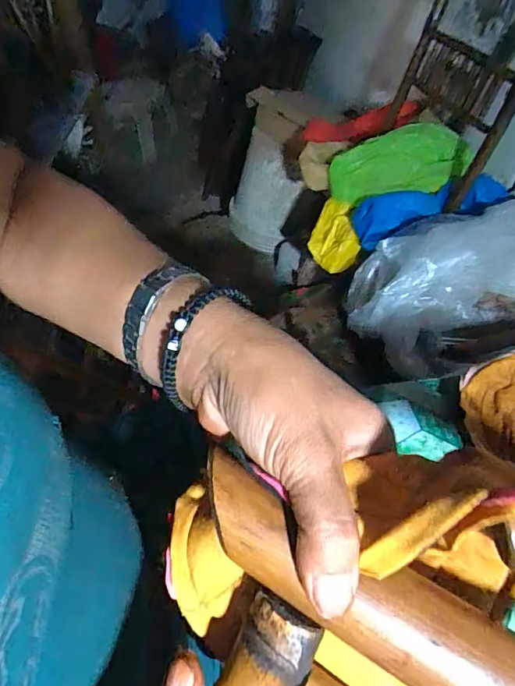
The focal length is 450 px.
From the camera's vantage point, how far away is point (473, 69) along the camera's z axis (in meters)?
0.75

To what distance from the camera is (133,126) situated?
206.5 centimetres

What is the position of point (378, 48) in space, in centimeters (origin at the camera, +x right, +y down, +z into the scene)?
(30.8, -75.2, 115.3)

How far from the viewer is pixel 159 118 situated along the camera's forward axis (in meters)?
2.02

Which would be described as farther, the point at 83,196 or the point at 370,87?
the point at 370,87

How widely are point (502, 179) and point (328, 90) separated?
0.77 meters

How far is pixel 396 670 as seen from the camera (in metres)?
0.16

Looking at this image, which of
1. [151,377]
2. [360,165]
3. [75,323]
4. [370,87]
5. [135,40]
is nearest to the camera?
[151,377]

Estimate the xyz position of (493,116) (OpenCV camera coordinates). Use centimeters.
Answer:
(36.7, -35.3, 70.3)

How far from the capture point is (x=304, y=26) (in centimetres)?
145.8

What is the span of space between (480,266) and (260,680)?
61.7 centimetres

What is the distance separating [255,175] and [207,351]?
1.21 m

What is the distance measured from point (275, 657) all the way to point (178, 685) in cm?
4.4

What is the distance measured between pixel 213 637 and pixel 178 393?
0.11 meters

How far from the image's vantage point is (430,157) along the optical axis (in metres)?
0.83

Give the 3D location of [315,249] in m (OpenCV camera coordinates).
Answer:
(0.112, -0.179, 0.867)

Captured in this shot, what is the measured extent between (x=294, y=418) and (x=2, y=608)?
0.12m

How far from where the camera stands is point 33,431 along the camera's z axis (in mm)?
197

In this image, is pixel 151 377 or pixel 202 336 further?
pixel 151 377

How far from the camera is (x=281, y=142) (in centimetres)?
120.4

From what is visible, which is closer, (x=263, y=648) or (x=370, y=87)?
(x=263, y=648)

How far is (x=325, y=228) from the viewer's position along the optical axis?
2.819 feet

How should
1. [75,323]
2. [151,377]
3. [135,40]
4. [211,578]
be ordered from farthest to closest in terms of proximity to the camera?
[135,40]
[75,323]
[151,377]
[211,578]
